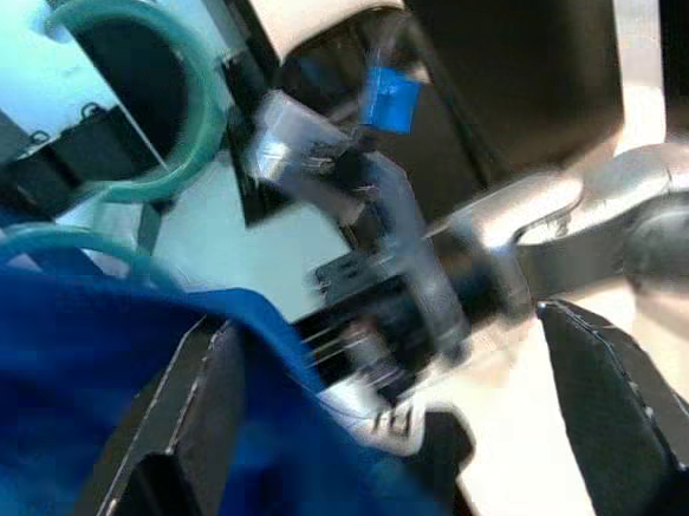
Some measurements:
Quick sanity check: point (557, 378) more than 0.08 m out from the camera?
Yes.
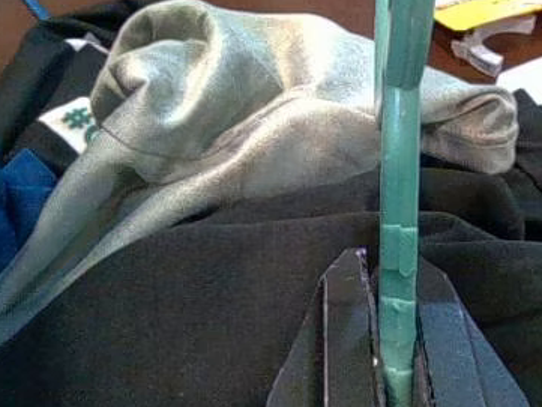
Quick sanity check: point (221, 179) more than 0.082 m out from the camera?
Yes.
